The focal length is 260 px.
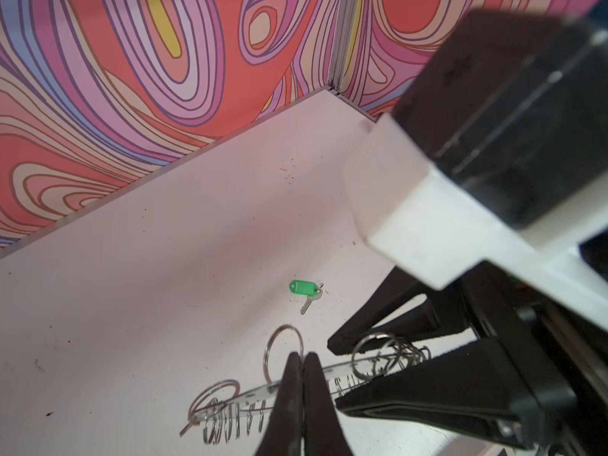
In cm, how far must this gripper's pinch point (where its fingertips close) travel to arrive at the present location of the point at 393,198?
7.1

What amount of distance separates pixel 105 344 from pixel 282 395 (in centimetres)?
43.7

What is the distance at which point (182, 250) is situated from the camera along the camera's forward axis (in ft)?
1.529

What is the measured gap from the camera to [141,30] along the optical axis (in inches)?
16.33

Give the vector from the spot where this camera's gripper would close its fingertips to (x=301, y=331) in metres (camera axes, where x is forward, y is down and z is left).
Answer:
(0.316, 0.106, 0.003)

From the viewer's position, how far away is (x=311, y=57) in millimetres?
699

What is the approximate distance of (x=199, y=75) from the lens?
0.521 m

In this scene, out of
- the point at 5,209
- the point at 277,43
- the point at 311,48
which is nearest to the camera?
the point at 5,209

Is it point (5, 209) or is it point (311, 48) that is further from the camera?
point (311, 48)

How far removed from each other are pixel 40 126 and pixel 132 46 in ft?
0.617

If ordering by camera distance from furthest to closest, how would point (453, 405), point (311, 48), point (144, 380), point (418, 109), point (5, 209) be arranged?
point (311, 48) > point (5, 209) > point (144, 380) > point (453, 405) > point (418, 109)

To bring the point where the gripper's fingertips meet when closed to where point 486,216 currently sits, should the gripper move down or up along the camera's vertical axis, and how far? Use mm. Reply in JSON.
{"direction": "up", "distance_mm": 51}

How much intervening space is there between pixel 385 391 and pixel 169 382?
362mm

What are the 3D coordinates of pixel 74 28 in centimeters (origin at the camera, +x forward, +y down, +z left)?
(36.1, -27.1, 33.2)

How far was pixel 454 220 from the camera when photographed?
0.171 ft

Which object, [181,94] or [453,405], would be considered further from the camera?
[181,94]

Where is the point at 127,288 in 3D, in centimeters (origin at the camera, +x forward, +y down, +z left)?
(42.3, 9.4, 29.3)

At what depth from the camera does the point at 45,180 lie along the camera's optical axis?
1.451ft

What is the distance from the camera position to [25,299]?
0.401 m

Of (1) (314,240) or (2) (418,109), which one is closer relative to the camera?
(2) (418,109)

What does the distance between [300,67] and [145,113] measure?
0.417 metres

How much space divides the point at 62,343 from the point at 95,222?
203mm

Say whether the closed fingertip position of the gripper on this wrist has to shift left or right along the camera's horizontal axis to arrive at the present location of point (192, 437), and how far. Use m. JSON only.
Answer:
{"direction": "left", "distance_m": 0.144}

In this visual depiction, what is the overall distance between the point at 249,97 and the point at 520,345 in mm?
682

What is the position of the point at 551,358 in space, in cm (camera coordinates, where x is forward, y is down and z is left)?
(9.3, 4.4, -8.9)

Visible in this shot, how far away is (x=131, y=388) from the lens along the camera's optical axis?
354mm

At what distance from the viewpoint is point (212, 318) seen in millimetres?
410
